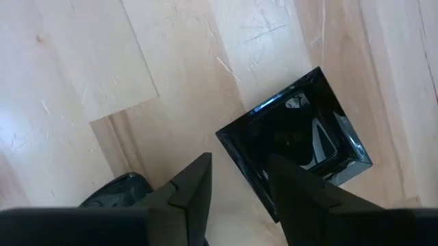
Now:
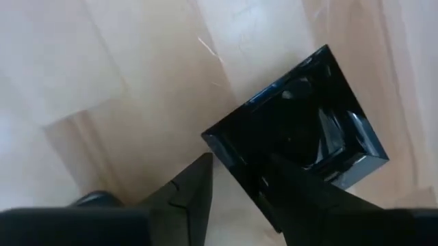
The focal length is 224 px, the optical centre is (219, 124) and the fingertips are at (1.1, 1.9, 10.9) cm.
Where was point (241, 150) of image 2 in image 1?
[247, 149]
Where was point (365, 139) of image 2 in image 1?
[353, 146]
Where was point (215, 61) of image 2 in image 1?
[229, 77]
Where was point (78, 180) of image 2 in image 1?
[112, 165]
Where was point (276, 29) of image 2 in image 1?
[279, 53]
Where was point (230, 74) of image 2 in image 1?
[241, 87]
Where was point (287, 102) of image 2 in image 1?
[285, 110]
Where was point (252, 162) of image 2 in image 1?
[256, 160]
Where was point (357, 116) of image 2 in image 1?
[345, 125]
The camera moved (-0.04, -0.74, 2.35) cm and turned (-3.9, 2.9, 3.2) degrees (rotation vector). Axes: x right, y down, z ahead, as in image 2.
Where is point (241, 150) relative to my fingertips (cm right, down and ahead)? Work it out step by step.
Same point in image 1: (247, 149)
Lens distortion: small
Without the rotation = (247, 149) rotated by (3.9, -2.9, -3.2) degrees = (236, 132)
Parallax in y = 132 - 150 = -18 px
Pixels from centre = 132 - 124 = 8 px
Depth = (focal length · move down - pixels from centre · move ahead) / parallax = (224 · (-0.74) - 8 · 2.35) / (-18) = (-165.76 - 18.8) / (-18) = -184.56 / (-18) = 10.3 cm
Right of the camera = (x - centre x) · depth / focal length = (241 - 219) · 10.3 / 224 = 1.0 cm
Down from the camera = (y - centre y) · depth / focal length = (150 - 124) · 10.3 / 224 = 1.2 cm
From the fingertips = (right, down, depth) - fingertips = (1.0, 1.2, 10.3) - (1.1, 1.9, 10.9) = (-0.1, -0.7, -0.6) cm
Would the fingertips close on that exact spot? yes
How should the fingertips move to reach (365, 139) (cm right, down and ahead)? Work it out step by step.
Same point in image 1: (353, 146)
Lens distortion: small
Without the rotation = (353, 146) rotated by (3.9, -2.9, -3.2) degrees = (338, 123)
Parallax in x = 338 - 365 = -27 px
Pixels from centre = 338 - 219 = 119 px
Depth = (focal length · move right - pixels from centre · move ahead) / parallax = (224 · (-0.04) - 119 · 2.35) / (-27) = (-8.96 - 279.65) / (-27) = -288.61 / (-27) = 10.7 cm
Right of the camera = (x - centre x) · depth / focal length = (365 - 219) · 10.7 / 224 = 7.0 cm
Down from the camera = (y - centre y) · depth / focal length = (139 - 124) · 10.7 / 224 = 0.7 cm
From the fingertips = (right, down, depth) - fingertips = (7.0, 0.7, 10.7) - (1.1, 1.9, 10.9) = (5.9, -1.2, -0.2) cm
Would the fingertips close on that exact spot? no
